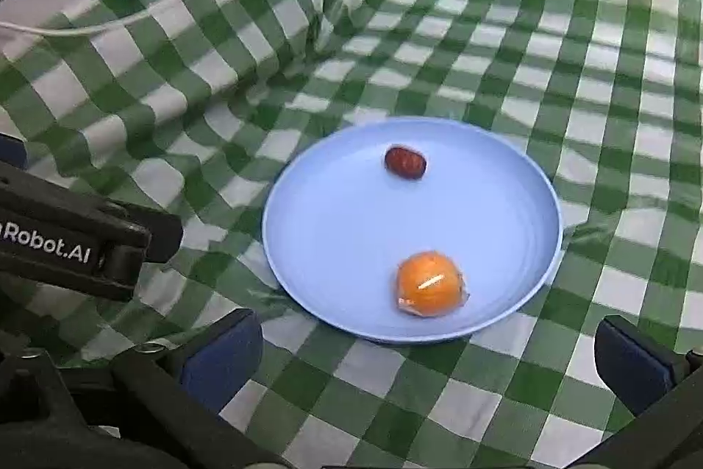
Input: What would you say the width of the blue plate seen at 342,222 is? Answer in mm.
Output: 194
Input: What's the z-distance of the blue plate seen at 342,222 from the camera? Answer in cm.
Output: 38
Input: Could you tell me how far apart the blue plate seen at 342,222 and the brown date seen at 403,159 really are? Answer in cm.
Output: 7
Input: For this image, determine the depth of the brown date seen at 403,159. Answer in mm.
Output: 406
